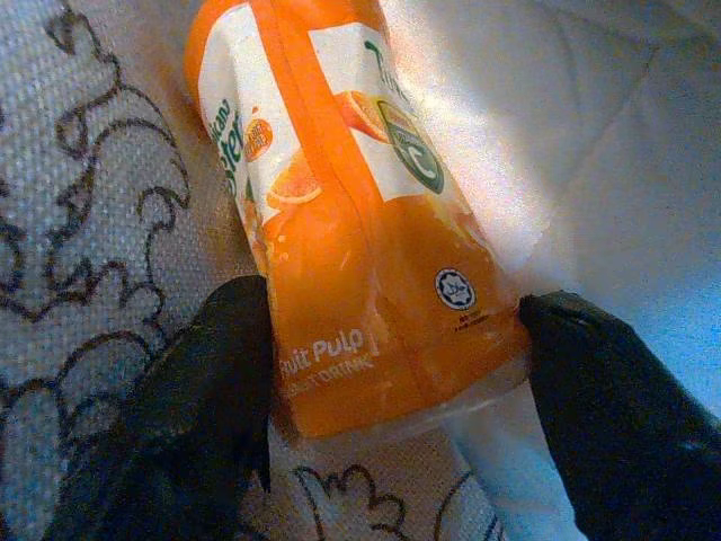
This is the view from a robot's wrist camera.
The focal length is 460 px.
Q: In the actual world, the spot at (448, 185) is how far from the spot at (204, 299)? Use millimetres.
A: 57 mm.
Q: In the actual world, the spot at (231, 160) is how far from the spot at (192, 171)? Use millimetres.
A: 10 mm.
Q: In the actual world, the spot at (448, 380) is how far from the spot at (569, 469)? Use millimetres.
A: 25 mm.
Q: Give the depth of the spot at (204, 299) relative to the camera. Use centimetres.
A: 9.6 cm.
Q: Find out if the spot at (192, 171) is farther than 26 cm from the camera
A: No.
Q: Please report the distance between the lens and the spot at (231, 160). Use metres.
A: 0.102 m.
